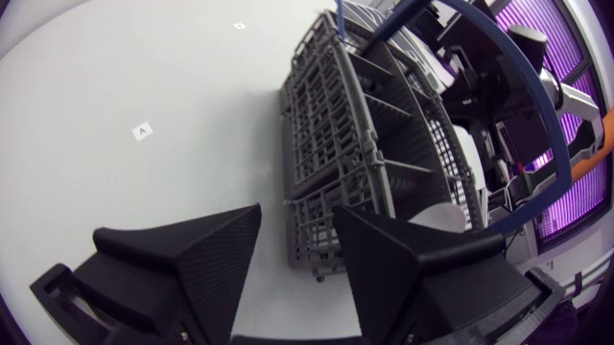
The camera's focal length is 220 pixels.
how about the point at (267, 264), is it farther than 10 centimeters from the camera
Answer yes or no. yes
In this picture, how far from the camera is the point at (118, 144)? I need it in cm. around 14.6 centimeters
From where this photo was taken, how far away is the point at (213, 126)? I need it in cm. around 20.2 centimeters
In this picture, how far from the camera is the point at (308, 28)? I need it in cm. around 39.0 centimeters
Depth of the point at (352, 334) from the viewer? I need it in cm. around 15.9 centimeters
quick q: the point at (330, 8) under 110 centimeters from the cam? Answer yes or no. yes
